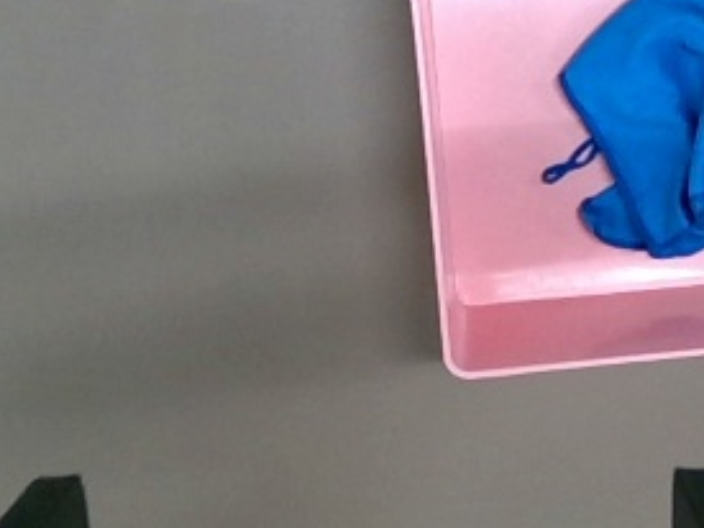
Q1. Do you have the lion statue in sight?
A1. nope

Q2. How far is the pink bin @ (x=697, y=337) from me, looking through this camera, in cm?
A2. Roughly 58.1 centimeters from the viewpoint.

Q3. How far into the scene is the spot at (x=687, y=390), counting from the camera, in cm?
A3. 66.4 centimeters or so.

